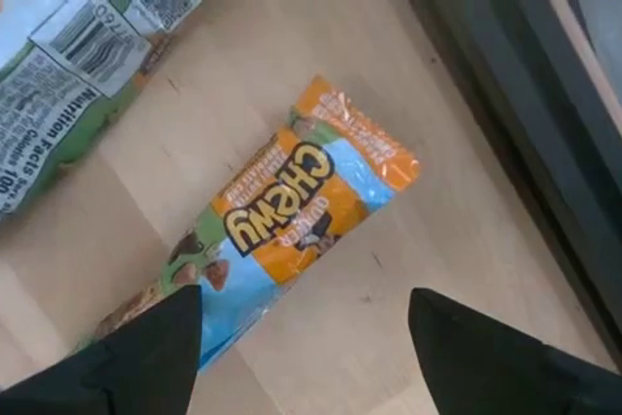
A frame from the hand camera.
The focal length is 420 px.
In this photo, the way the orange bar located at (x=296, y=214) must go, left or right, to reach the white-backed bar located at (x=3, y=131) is left.
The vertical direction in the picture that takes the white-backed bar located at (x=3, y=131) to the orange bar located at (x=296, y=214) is down.
